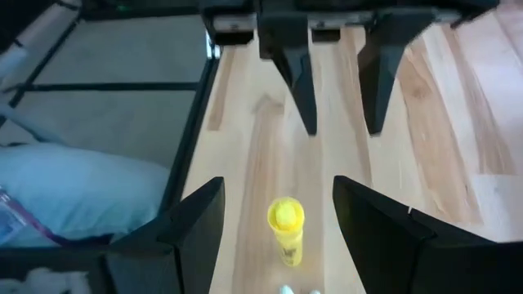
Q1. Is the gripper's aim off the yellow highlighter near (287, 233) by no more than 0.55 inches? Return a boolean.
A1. false

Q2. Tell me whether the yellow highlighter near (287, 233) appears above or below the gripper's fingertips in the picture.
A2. below

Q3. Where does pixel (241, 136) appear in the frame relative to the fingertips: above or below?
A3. above

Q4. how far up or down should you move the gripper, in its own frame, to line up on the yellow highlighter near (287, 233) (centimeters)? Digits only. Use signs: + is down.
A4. 3

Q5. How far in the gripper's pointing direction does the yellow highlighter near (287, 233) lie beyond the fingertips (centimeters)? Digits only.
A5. 1

